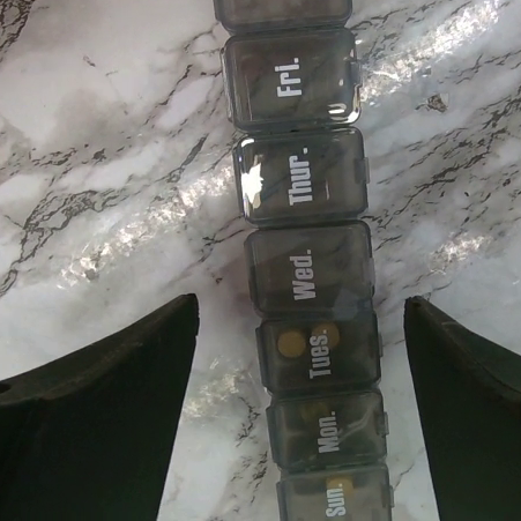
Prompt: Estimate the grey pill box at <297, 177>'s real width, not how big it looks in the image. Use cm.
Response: 2.7cm

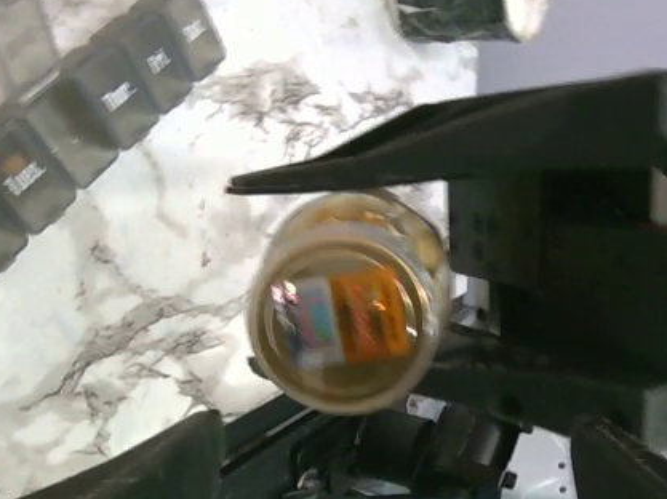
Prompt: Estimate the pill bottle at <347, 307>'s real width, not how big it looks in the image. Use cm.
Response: 4.0cm

